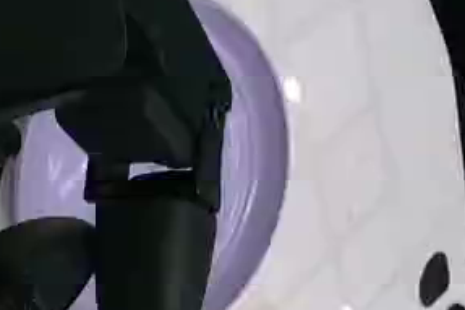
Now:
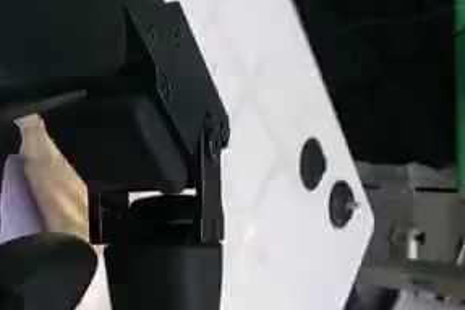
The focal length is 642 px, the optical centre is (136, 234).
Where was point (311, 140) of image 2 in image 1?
[439, 255]
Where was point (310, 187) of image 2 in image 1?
[424, 304]
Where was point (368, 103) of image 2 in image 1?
out of view
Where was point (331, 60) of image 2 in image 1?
out of view
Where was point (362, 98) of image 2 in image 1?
out of view
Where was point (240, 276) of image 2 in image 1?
out of view
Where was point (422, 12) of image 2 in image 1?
out of view
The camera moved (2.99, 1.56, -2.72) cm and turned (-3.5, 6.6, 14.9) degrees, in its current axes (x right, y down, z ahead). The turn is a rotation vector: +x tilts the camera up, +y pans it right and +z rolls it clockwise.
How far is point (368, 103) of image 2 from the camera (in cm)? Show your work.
Same point in image 1: out of view, so can't triangulate
Depth ≈ 100.2 cm
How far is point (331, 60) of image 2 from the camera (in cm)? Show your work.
Same point in image 1: out of view, so can't triangulate
Depth ≈ 98.1 cm
